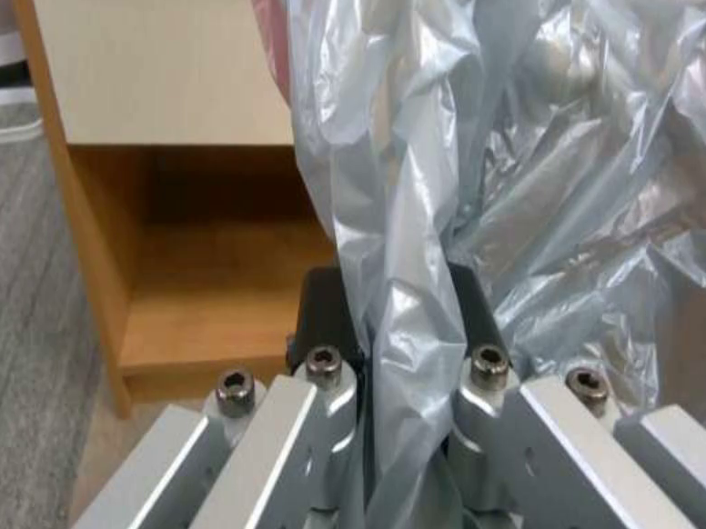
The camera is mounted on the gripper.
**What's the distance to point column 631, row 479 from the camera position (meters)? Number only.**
0.068

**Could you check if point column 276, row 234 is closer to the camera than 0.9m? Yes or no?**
Yes

